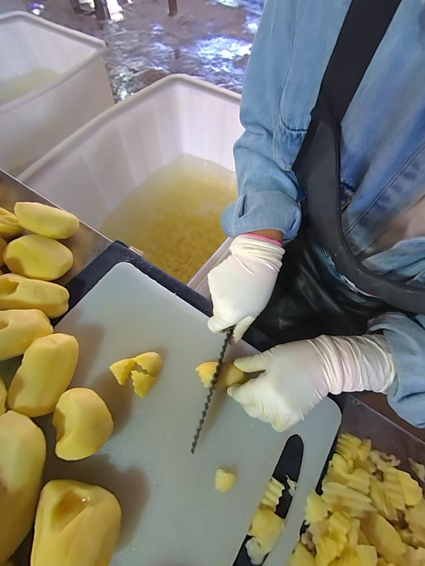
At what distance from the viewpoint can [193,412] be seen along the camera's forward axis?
279mm

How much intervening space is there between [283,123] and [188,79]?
1.000 m

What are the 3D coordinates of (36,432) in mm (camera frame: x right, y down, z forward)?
(-186, 158, 236)

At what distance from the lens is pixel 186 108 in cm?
95.4

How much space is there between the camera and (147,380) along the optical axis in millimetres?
279

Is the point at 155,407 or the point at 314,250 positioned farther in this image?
the point at 314,250

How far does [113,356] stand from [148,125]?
99.2 centimetres

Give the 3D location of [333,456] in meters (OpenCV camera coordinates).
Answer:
(0.148, 0.213, 0.274)

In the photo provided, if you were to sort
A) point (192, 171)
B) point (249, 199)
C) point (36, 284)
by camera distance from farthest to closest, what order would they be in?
1. point (192, 171)
2. point (36, 284)
3. point (249, 199)

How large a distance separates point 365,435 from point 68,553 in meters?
0.341

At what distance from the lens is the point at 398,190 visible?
0.179 m

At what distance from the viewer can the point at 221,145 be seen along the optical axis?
3.499ft

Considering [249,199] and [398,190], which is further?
[249,199]

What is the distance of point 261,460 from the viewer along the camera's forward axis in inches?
10.39

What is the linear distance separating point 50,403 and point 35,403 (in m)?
0.014

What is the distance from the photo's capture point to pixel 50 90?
893 millimetres

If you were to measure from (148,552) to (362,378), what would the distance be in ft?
0.920

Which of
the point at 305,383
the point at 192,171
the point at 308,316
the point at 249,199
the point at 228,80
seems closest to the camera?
the point at 305,383

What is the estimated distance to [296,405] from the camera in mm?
223

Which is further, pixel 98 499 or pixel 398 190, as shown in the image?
pixel 98 499

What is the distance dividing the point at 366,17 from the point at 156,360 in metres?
0.347

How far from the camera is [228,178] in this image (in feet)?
3.691

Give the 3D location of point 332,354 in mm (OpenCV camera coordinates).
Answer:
(126, 75, 233)
